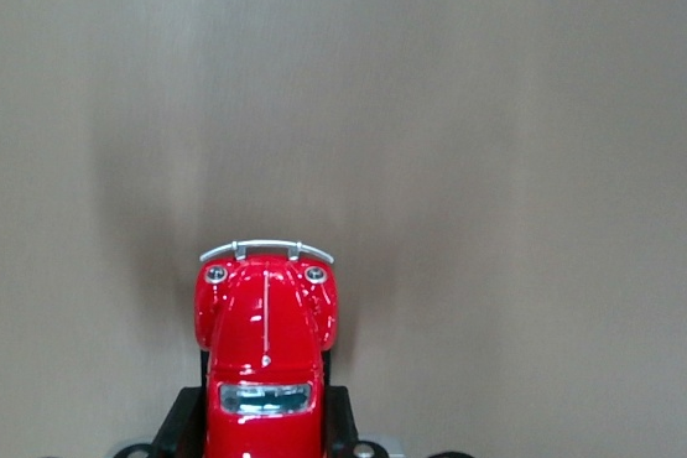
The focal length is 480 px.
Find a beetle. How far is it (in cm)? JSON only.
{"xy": [264, 306], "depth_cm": 13.4}
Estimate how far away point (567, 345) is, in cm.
17.3
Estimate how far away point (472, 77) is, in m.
0.158
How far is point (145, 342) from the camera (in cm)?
16.4
